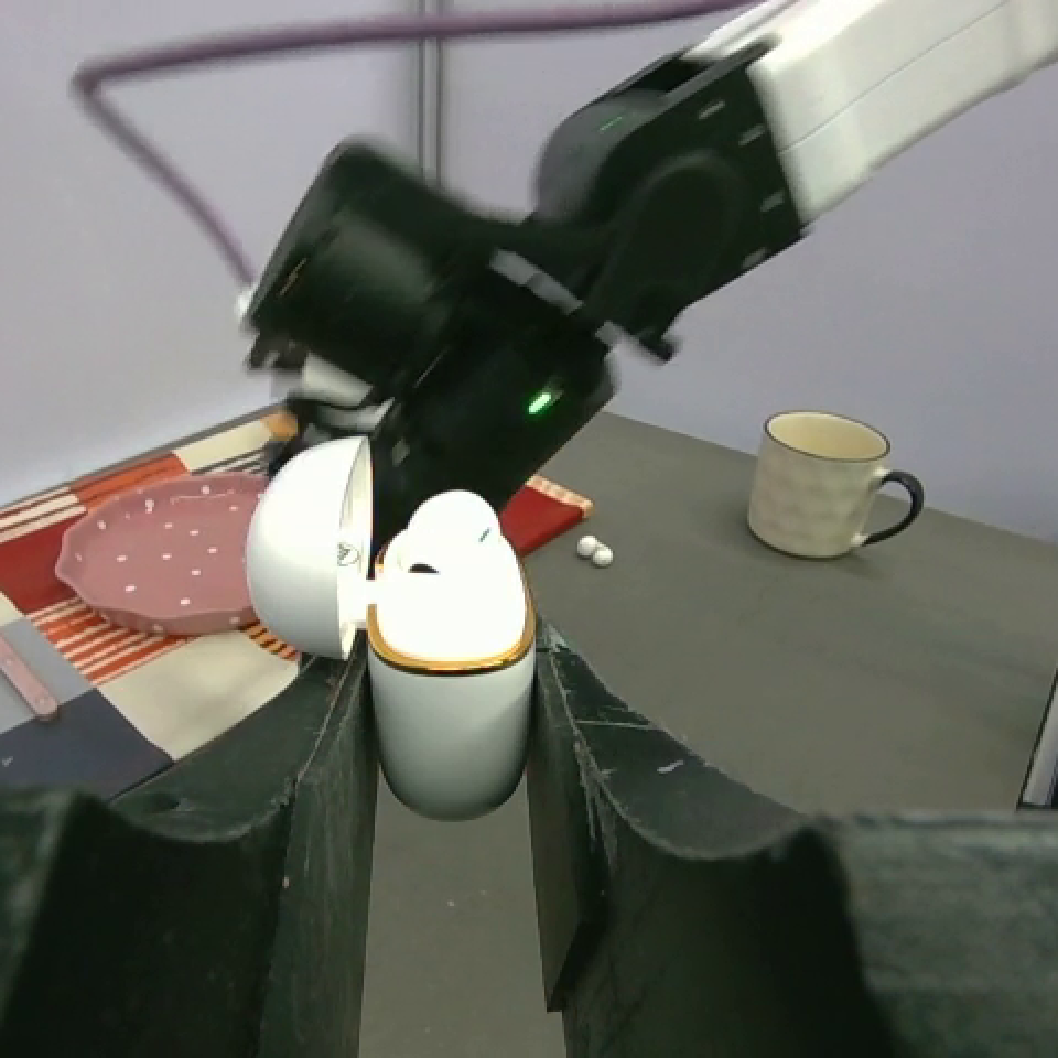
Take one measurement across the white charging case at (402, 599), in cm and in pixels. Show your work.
Actual size ≈ 5.1 cm
Opposite edges: (294, 457), (524, 758)
Size in pixels = √((524 - 294)² + (758 - 457)²) = 379 px
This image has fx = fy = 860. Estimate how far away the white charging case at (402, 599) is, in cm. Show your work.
Depth = focal length · actual size / size in pixels = 860 · 5.1 / 379 = 11.6 cm
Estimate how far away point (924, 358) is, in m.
0.74
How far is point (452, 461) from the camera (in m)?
0.30
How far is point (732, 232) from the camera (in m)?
0.25
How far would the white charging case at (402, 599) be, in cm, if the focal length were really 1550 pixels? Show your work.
Depth = focal length · actual size / size in pixels = 1550 · 5.1 / 379 = 20.9 cm
